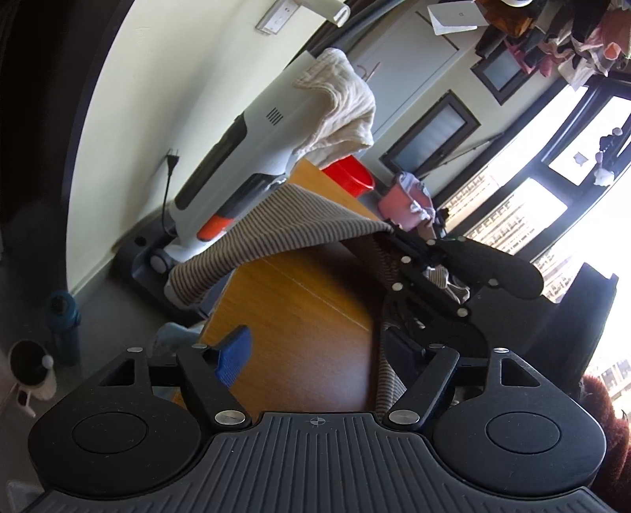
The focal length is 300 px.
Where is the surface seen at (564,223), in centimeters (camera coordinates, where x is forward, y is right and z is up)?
(117.5, 135.3, 20.2)

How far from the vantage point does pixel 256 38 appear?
0.48 meters

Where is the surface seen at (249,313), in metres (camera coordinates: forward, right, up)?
(0.198, -0.046, -0.037)

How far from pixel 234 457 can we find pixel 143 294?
69.5 cm

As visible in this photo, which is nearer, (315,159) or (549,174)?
(315,159)

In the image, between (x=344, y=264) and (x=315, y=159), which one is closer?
(x=344, y=264)

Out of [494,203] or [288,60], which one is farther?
[494,203]

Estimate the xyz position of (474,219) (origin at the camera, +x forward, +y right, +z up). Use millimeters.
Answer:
(1982, 1189, 308)

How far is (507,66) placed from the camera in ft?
5.91

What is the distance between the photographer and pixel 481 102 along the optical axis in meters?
2.07

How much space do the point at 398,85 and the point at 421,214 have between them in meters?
1.15

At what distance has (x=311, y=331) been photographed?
227 millimetres

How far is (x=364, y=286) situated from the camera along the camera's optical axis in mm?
321

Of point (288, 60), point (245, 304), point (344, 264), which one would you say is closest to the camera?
point (245, 304)

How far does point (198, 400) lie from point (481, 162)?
2884 mm

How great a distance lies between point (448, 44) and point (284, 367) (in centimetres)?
274.3

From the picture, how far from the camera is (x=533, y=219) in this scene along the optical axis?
4.891ft

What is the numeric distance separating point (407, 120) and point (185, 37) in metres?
2.44

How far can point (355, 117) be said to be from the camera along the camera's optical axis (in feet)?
1.50

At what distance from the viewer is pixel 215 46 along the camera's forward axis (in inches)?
15.11

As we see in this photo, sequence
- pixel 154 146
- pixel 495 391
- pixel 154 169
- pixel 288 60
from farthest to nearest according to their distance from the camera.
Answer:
1. pixel 288 60
2. pixel 154 169
3. pixel 154 146
4. pixel 495 391

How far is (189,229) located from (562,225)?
172.3 cm

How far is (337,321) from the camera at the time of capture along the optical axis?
0.842 ft
